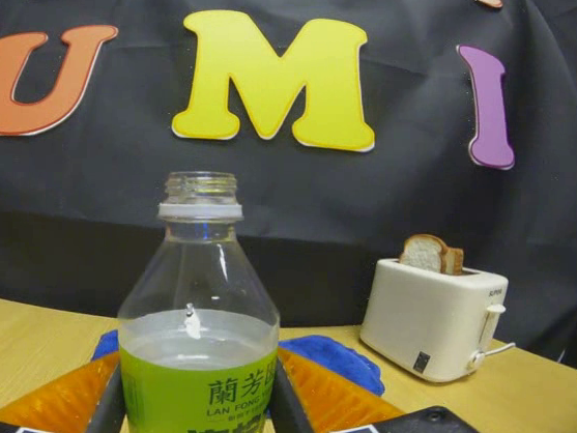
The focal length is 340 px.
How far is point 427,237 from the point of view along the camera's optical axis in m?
0.435

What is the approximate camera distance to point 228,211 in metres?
0.102

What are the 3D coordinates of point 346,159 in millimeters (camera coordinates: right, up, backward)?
(89, 95, -484)

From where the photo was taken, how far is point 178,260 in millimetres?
99

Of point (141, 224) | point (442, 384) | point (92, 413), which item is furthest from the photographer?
point (141, 224)

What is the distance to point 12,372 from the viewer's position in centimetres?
19.6

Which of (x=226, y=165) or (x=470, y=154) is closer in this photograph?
(x=226, y=165)

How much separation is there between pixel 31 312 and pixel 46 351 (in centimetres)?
13.5

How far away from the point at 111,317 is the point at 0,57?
0.556 metres

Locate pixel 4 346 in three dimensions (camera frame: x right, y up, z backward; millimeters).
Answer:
(-295, -168, -234)

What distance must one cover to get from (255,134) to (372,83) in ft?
0.763

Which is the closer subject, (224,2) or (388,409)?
(388,409)

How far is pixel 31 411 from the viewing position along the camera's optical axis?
0.200ft

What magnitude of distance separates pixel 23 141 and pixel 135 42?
251mm

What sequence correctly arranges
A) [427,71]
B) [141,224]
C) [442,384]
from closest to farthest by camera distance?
[442,384], [141,224], [427,71]

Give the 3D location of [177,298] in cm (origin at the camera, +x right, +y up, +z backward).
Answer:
(-3.3, -2.9, -9.3)

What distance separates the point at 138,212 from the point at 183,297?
0.350 m

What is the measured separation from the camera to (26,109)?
1.190 ft

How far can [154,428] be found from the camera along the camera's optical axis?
0.085 metres

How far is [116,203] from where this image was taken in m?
0.394

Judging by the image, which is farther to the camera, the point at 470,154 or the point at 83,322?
the point at 470,154

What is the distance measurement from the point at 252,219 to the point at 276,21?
0.370 metres

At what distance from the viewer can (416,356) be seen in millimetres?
346
